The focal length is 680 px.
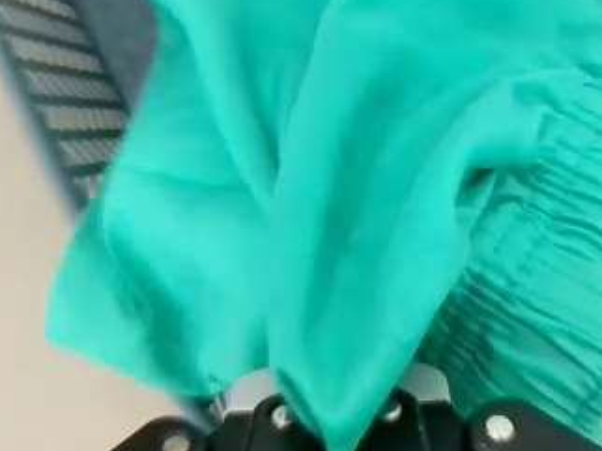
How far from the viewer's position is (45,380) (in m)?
0.395

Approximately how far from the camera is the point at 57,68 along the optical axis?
0.302 metres

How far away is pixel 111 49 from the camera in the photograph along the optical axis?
368 millimetres

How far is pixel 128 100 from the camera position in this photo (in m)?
0.371

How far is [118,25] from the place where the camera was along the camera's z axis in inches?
14.41

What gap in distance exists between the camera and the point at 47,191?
0.382 m

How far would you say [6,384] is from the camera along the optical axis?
0.398 meters
